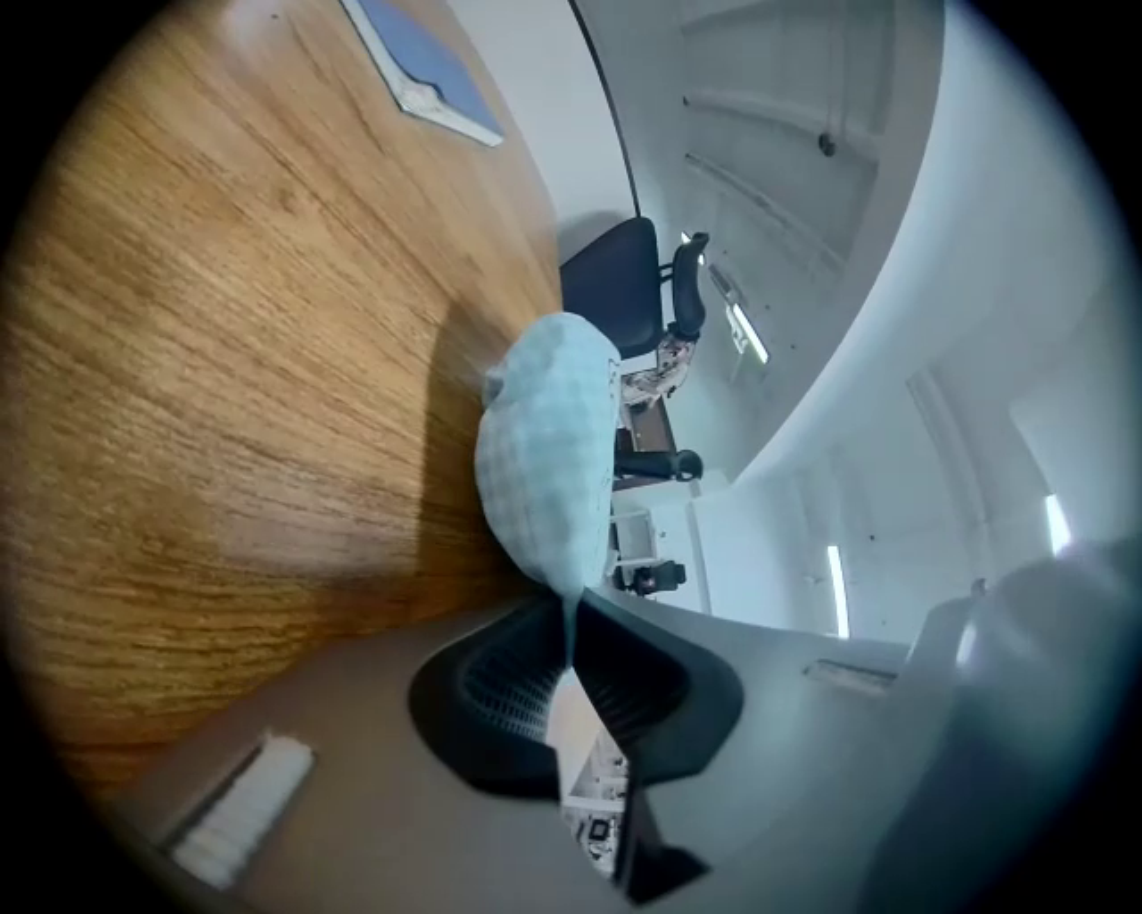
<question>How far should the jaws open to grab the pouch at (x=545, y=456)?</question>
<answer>0.060 meters</answer>
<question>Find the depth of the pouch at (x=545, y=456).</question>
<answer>0.108 meters</answer>
